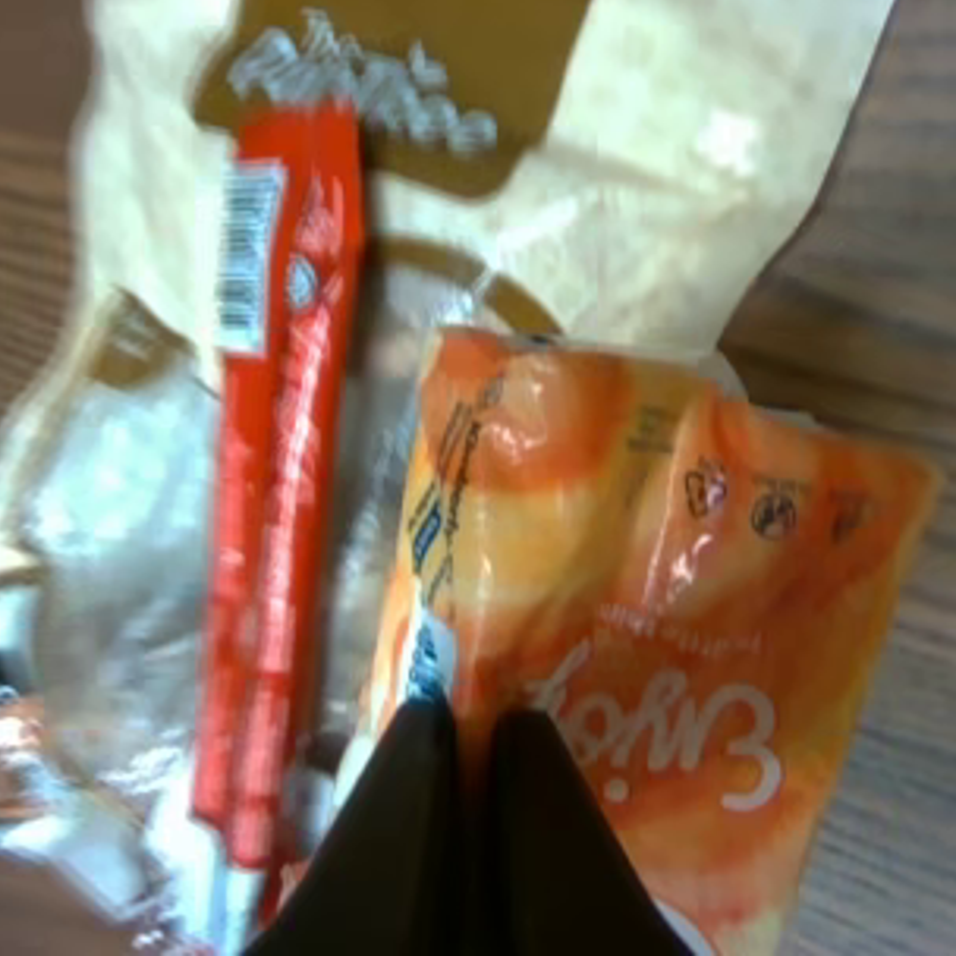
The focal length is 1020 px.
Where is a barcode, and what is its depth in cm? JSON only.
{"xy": [256, 183], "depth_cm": 17.4}
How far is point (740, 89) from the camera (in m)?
0.157
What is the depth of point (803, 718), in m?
0.106
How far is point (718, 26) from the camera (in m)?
0.159
